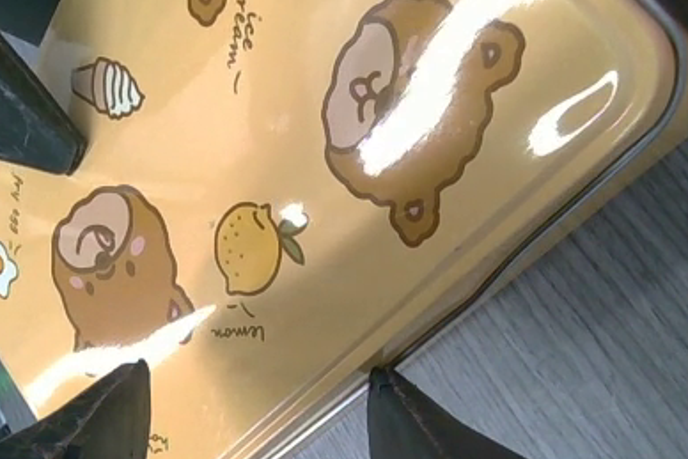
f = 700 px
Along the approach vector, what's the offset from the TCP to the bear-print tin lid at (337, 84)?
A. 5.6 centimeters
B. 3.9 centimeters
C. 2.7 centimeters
C.
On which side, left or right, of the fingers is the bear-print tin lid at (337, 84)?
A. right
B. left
A.
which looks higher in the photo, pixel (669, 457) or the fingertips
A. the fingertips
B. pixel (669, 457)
A.
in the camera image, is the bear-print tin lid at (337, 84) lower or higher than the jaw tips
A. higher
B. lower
A.
